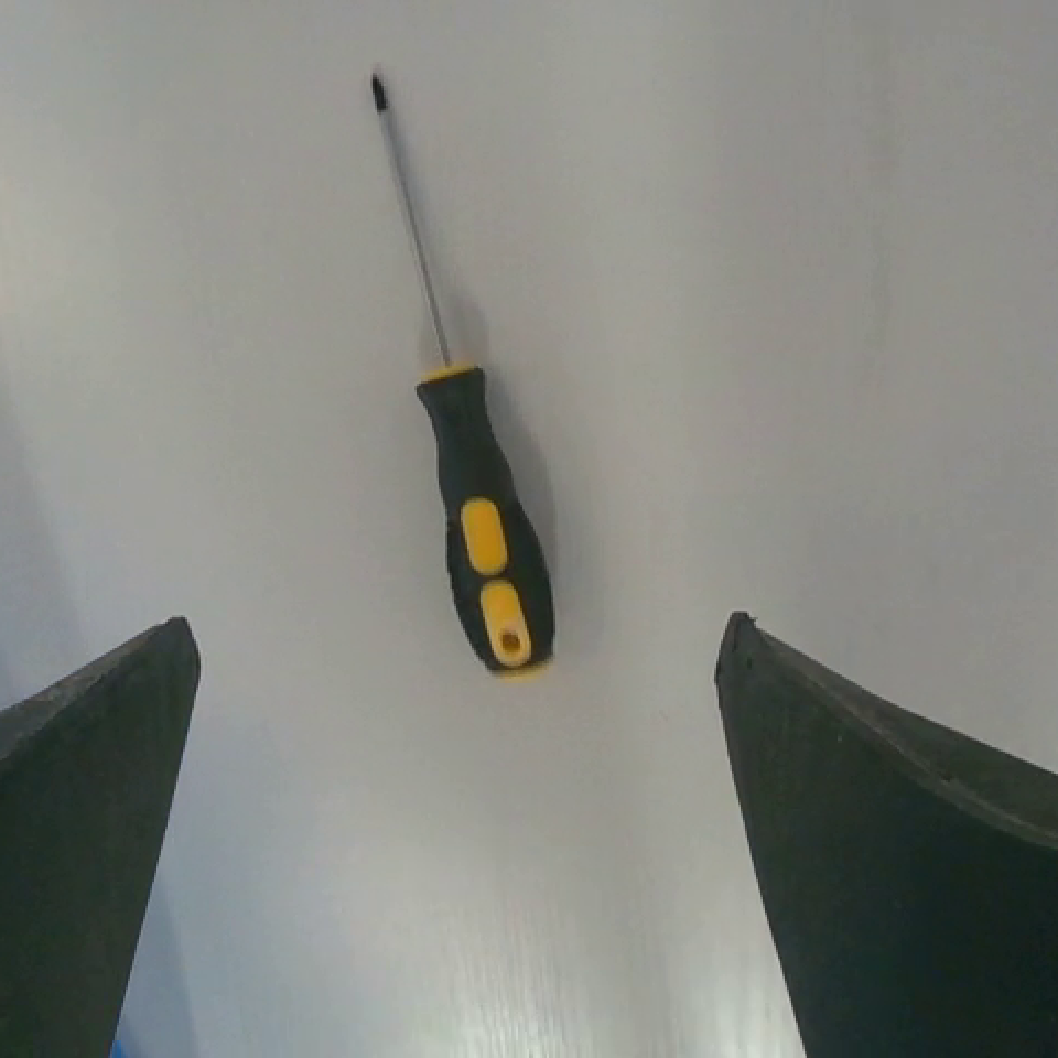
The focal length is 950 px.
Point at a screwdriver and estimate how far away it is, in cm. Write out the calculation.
Pixel: (499, 567)
Endpoints: (372, 74), (523, 675)
Apparent size = √((523 - 372)² + (675 - 74)²) = 620 px
Real size ≈ 16.0 cm
Distance = focal length · real size / apparent size = 950 · 16.0 / 620 = 24.5 cm
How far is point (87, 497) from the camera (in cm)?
27.3
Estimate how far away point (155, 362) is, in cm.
26.1
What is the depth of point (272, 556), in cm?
27.4
